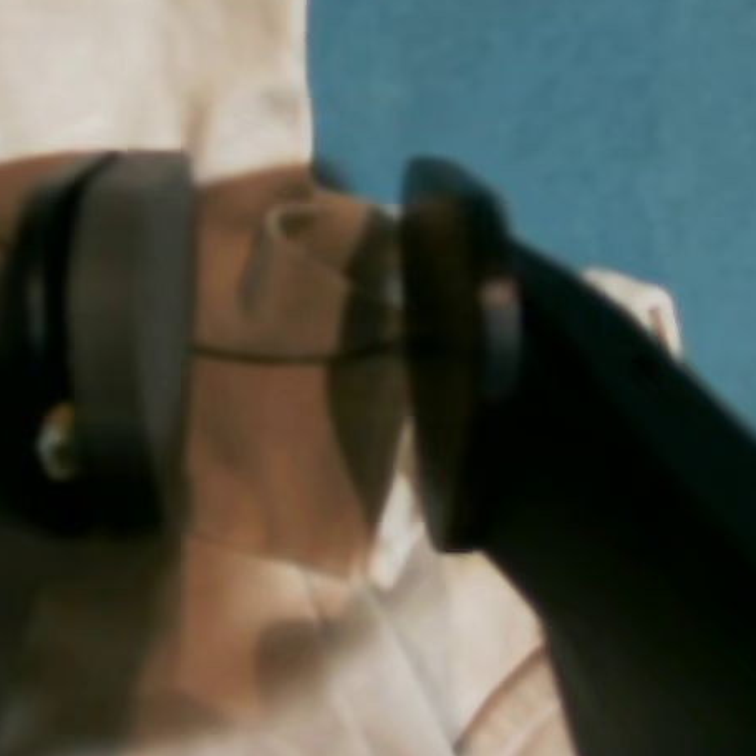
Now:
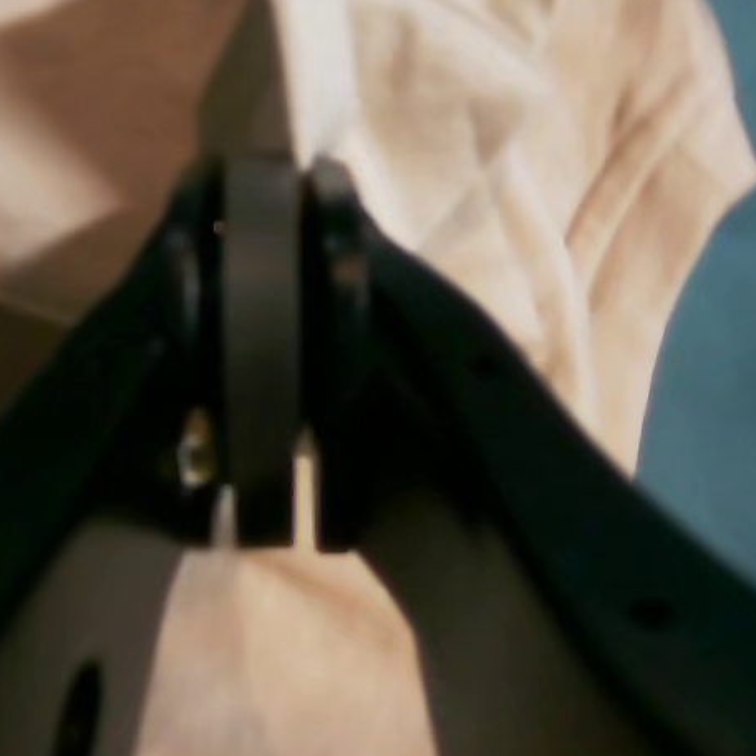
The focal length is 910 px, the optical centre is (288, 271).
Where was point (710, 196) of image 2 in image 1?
hidden
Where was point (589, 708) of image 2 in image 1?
on the gripper
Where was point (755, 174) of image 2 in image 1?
hidden
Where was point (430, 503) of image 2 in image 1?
on the gripper
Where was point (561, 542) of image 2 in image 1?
on the gripper
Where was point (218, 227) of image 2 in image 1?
on the gripper
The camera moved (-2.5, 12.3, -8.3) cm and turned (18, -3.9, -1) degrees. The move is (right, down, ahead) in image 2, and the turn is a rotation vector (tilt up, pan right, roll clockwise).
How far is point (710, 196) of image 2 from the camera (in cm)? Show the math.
Match in image 1: hidden, so can't triangulate
Depth ~ 19.6 cm
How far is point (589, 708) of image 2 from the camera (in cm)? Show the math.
Match in image 1: it moves with the camera, so can't triangulate
Depth ~ 5.4 cm
